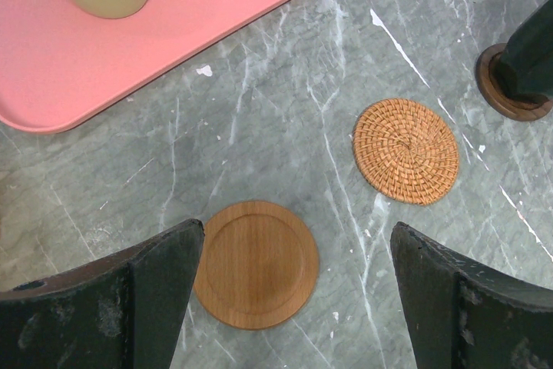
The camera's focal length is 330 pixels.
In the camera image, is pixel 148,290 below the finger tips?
Yes.
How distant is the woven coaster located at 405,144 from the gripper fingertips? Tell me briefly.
Estimated at 17.4 cm.
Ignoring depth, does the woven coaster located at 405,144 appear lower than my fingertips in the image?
No.
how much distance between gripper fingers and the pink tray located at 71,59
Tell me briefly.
23.8 cm away.
